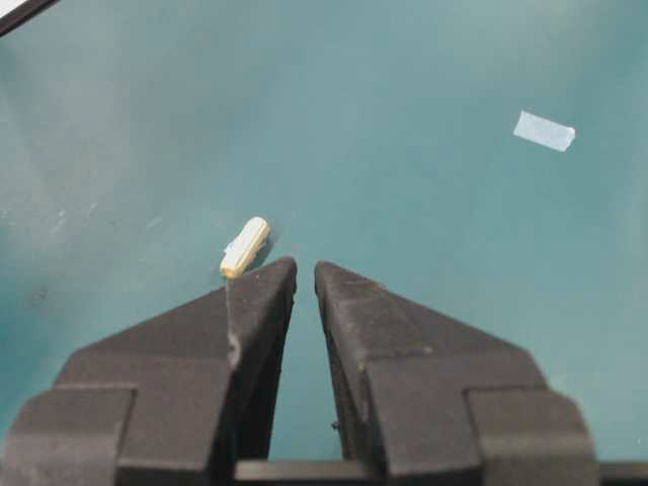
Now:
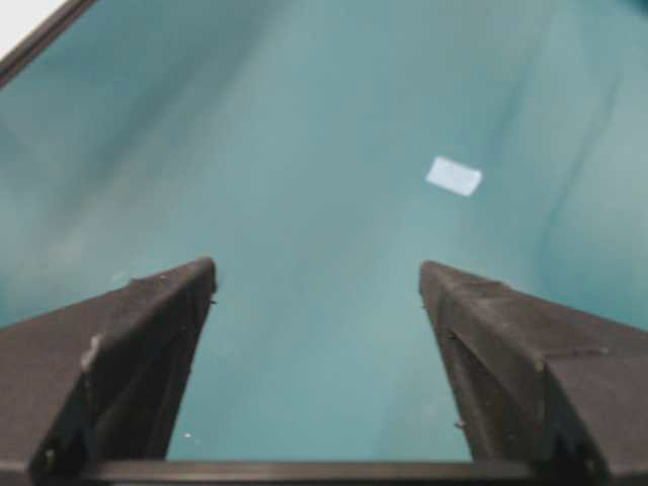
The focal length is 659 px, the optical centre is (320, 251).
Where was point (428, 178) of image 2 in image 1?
[517, 133]
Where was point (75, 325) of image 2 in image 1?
on the gripper
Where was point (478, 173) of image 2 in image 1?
[571, 129]
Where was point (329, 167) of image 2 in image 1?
[399, 117]
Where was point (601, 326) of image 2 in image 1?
on the gripper
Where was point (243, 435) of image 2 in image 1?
[314, 416]
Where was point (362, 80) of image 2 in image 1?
[429, 34]
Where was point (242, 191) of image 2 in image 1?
[299, 139]
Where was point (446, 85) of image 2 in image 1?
[523, 41]
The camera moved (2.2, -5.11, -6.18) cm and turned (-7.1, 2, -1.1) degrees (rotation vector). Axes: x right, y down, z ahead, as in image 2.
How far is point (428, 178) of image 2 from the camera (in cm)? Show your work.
In image 1: (517, 133)
Lens distortion: small
Without the rotation = (517, 133) rotated by (7.1, -2, 1.1) degrees = (501, 52)
Shift in y = 52 - 178 = -126 px
Pixels from centre = 52 - 251 = -199 px
Depth = (focal length * move down - pixels from centre * move ahead) / shift = (659 * (-5.11) - (-199) * (-6.18)) / (-126) = (-3367.49 - 1229.82) / (-126) = -4597.31 / (-126) = 36.5 cm
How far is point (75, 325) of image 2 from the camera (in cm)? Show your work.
In image 1: it moves with the camera, so can't triangulate
Depth by eye: about 9.1 cm
